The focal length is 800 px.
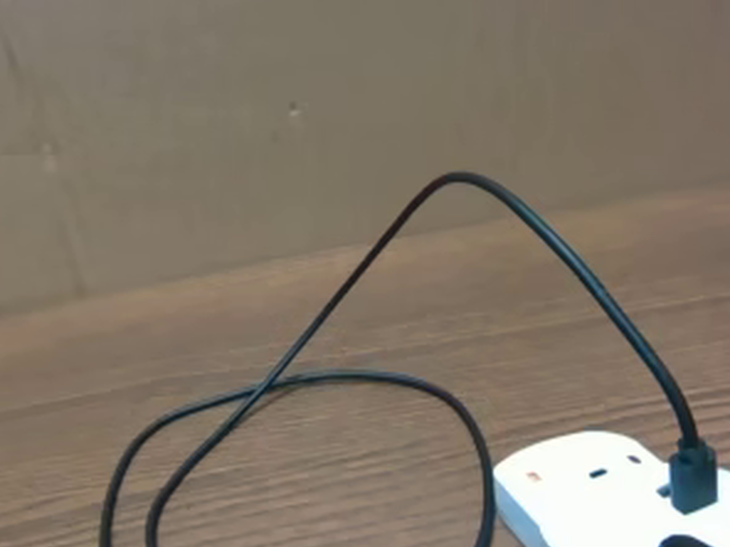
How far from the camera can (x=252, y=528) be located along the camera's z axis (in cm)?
36.4

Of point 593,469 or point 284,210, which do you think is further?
point 284,210

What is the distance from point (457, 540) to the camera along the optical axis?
1.123 feet

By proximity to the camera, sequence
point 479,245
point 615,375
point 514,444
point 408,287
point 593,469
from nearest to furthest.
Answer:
point 593,469 < point 514,444 < point 615,375 < point 408,287 < point 479,245

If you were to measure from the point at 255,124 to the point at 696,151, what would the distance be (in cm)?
33.1

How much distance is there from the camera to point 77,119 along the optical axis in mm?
575

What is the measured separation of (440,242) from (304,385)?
0.195 meters

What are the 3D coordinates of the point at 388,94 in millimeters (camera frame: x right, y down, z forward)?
(15, -130, 592)

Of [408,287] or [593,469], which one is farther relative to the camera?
[408,287]

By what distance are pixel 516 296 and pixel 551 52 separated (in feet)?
0.618

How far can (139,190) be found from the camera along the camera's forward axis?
1.974 feet

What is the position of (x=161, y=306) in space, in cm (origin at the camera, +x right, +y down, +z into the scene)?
(-15.3, 2.5, 58.6)

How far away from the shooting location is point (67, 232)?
0.610 metres

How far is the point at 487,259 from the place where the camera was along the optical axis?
57.9cm

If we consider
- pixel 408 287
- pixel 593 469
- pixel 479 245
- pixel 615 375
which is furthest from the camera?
pixel 479 245

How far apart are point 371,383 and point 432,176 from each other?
0.216m

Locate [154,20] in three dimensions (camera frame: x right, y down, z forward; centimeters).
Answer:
(-15.0, -17.9, 55.4)

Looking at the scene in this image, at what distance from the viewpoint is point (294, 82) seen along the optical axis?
58.1 centimetres

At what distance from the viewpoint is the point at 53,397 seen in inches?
19.28

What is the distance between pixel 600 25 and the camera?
588mm

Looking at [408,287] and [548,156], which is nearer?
[408,287]

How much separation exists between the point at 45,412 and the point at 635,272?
381 millimetres

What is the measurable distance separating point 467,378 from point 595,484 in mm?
132
